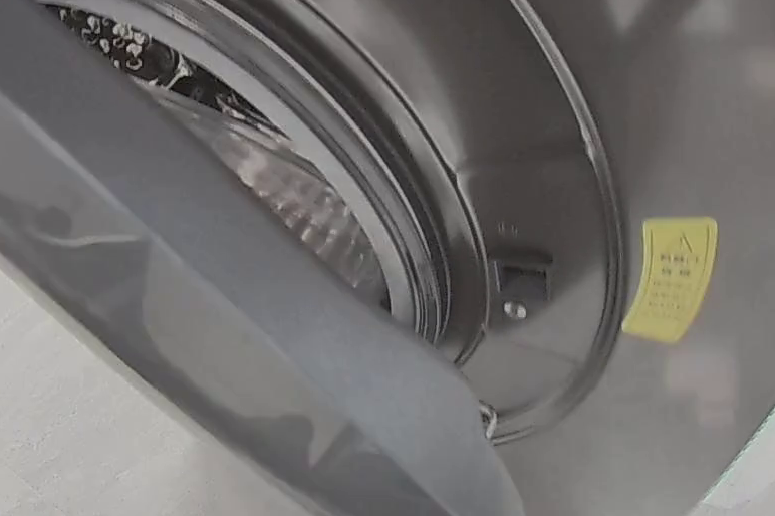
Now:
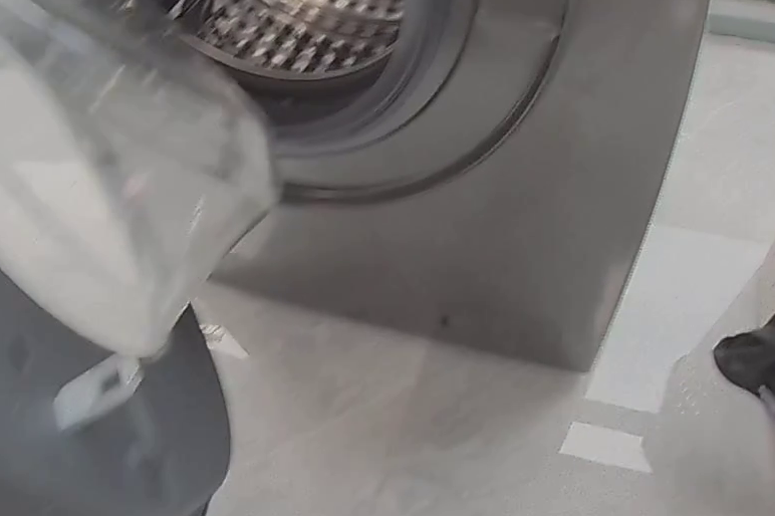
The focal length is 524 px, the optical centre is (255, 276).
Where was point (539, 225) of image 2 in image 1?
[558, 498]
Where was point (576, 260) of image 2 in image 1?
out of view
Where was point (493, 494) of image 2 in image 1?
out of view
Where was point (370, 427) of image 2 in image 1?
out of view
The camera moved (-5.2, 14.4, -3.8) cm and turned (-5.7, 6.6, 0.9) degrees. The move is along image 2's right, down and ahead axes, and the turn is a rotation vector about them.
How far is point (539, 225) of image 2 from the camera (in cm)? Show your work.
Match in image 1: (558, 498)
Lens distortion: too large to triangulate
Estimated depth ≈ 35.6 cm
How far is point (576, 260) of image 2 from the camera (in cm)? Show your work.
Match in image 1: out of view, so can't triangulate
Estimated depth ≈ 36.7 cm
